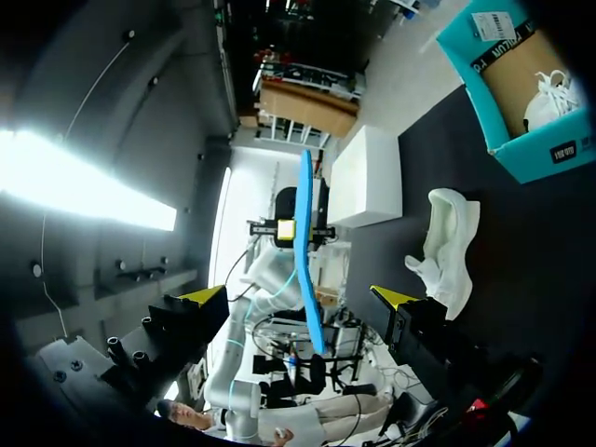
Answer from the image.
<question>Are the camera and the spot at (x=245, y=178) more than 3 m apart?
(A) Yes
(B) No</question>
<answer>A</answer>
<question>Estimate the distance from the camera to the spot at (x=292, y=334).
(A) 7.3 m
(B) 2.1 m
(C) 3.9 m</question>
<answer>B</answer>
<question>How much distance separates the camera from the spot at (x=129, y=229)?
(A) 1.5 m
(B) 2.3 m</question>
<answer>B</answer>
<question>Can you measure the spot at (x=164, y=142) to the spot at (x=292, y=334)?
(A) 8.2 m
(B) 1.8 m
(C) 3.9 m</question>
<answer>C</answer>
<question>Taking depth into account, what's the distance between the spot at (x=129, y=229) and the spot at (x=415, y=115)?
(A) 2.1 m
(B) 4.1 m</question>
<answer>B</answer>
